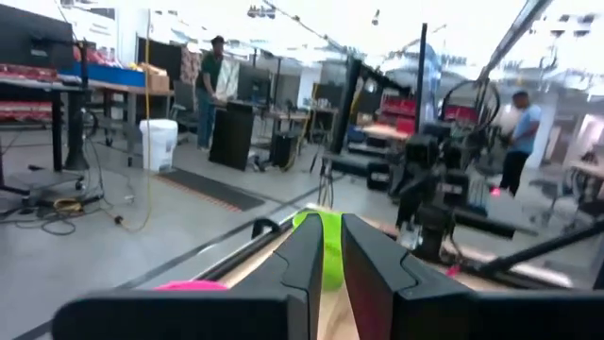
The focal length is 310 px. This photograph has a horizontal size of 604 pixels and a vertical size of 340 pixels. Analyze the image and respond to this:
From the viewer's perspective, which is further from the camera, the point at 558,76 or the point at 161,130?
the point at 558,76

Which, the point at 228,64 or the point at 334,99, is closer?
the point at 228,64

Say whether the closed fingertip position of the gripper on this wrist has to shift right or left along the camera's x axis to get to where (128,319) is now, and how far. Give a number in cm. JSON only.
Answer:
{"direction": "left", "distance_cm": 3.1}

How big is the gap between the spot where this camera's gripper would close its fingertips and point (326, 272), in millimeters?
503

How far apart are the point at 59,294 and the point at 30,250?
57.3cm

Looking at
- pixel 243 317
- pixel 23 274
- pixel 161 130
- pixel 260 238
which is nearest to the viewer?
pixel 243 317

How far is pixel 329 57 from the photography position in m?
5.063

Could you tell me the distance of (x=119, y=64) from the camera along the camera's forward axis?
3.678 meters

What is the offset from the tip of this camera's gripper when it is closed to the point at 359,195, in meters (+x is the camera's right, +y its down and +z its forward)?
(0.721, 0.279, 3.995)

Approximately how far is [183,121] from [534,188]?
572.1 cm

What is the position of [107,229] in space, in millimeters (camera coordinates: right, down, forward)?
(-1540, 439, 2364)

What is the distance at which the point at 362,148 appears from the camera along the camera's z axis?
1355 mm

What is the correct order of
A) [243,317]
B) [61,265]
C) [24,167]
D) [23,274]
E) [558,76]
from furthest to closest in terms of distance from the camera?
[558,76], [24,167], [61,265], [23,274], [243,317]

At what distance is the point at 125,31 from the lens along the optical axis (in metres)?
3.786

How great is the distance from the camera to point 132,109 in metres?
3.905

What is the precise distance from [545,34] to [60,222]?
19.444 feet

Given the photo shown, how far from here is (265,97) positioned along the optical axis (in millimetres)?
4984

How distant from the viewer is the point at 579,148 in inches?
166.49

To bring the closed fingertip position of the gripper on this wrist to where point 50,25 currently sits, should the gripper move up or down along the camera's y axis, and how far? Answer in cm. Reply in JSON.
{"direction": "up", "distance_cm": 118.0}

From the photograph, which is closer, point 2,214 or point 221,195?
point 2,214

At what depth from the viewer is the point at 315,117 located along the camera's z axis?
5561 millimetres

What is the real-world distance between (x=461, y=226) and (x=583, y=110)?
4675mm

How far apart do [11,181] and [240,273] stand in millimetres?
3127

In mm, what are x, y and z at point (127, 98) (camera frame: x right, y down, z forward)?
(-2278, -954, 3912)

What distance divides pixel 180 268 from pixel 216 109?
3.113m

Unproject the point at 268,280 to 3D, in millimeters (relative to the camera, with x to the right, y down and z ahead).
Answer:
(-7, 22, 62)

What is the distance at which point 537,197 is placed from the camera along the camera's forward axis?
447.9 cm
